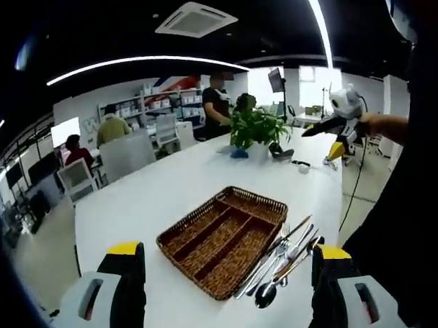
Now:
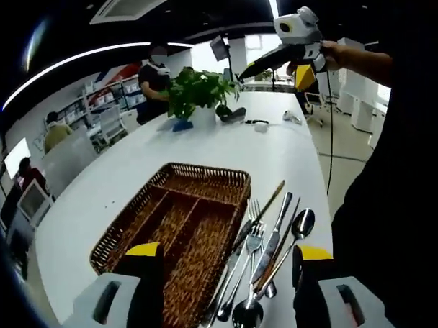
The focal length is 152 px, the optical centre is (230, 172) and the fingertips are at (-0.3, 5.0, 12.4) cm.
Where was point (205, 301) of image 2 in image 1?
[241, 280]
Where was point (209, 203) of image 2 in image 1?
[258, 220]
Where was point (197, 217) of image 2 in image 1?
[247, 228]
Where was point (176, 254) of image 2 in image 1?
[228, 248]
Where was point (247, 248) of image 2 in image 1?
[275, 253]
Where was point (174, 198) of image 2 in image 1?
[232, 212]
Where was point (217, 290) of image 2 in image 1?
[251, 275]
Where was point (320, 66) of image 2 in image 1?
[352, 141]
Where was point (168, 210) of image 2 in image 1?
[226, 219]
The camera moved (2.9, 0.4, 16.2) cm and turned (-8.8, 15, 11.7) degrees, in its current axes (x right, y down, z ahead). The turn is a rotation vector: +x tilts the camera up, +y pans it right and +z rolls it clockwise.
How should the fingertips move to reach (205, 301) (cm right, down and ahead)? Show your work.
Same point in image 1: (241, 280)
Lens distortion: too large to triangulate
Estimated depth ≈ 16.3 cm
Right of the camera ≈ -3.6 cm
Down from the camera ≈ 19.0 cm
Offset = (right, down, depth) − fingertips = (-3.6, 19.0, 16.3) − (-0.3, 5.0, 12.4) = (-3.3, 14.0, 3.9) cm
Would closing now pinch that exact spot? no
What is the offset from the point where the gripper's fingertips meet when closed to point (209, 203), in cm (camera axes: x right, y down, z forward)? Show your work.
Same point in image 1: (258, 220)
Lens distortion: too large to triangulate
Estimated depth ≈ 30.6 cm
Right of the camera = (x − centre x) × depth ÷ focal length = (209 − 230) × 30.6 ÷ 152 = -4.2 cm
Down from the camera = (y − centre y) × depth ÷ focal length = (203 − 172) × 30.6 ÷ 152 = 6.2 cm
Offset = (right, down, depth) − fingertips = (-4.2, 6.2, 30.6) − (-0.3, 5.0, 12.4) = (-3.9, 1.2, 18.2) cm
Would closing now pinch that exact spot? no
